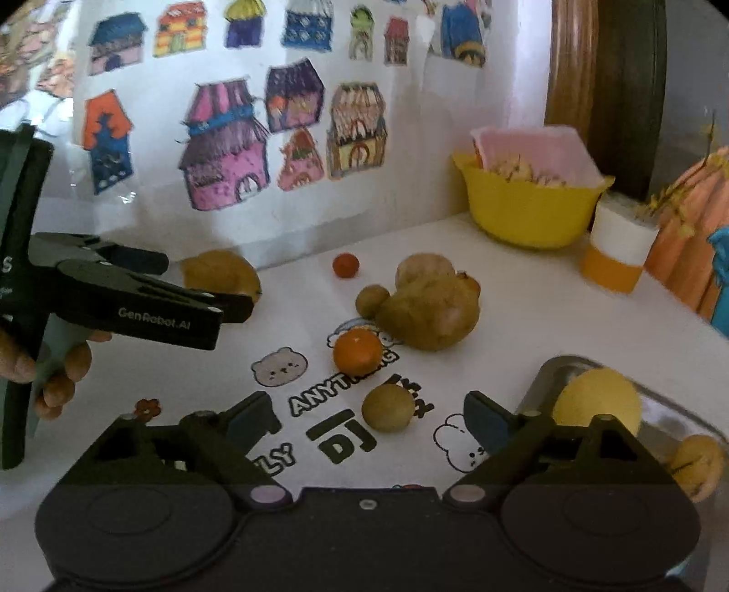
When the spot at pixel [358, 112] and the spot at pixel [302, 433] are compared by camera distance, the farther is the spot at pixel [358, 112].
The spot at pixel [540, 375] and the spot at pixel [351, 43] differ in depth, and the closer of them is the spot at pixel [540, 375].
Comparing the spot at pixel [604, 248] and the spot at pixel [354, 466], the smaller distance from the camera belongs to the spot at pixel [354, 466].
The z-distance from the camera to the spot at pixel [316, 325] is 26.5 centimeters.
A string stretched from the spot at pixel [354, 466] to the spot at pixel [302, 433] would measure 3.7 centimeters.
